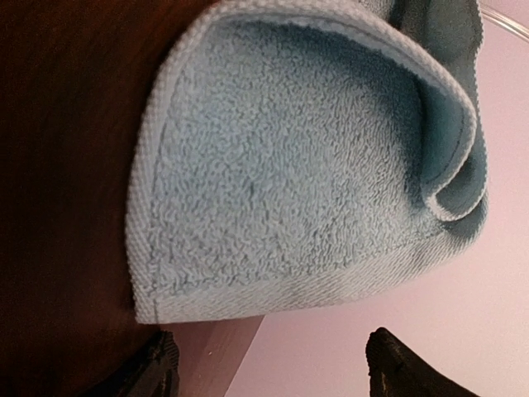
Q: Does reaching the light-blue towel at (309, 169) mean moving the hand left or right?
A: right
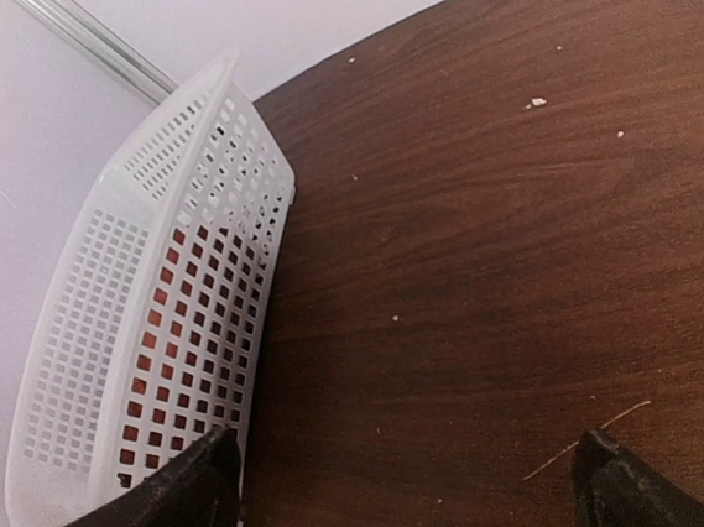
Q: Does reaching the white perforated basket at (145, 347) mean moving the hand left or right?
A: left
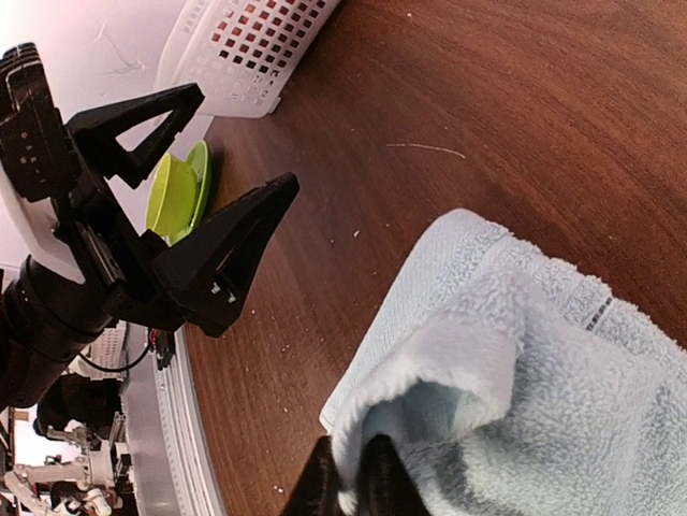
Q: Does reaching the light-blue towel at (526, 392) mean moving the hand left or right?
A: right
